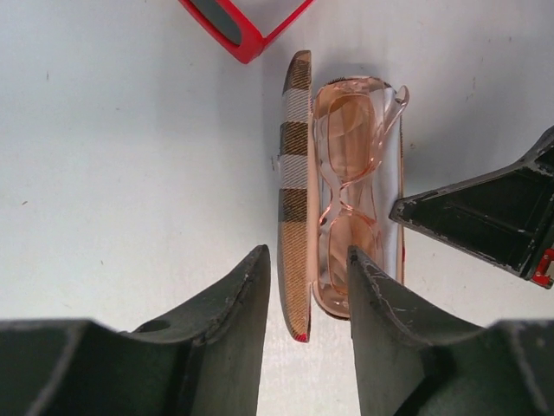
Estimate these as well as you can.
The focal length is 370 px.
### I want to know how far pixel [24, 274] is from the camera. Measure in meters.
0.245 meters

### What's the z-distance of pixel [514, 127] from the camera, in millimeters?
280 millimeters

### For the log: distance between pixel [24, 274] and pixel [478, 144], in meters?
0.329 meters

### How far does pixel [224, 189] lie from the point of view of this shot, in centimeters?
25.5 centimeters

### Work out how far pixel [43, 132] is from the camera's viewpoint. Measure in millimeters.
235 millimeters

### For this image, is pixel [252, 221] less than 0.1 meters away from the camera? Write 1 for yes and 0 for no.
0

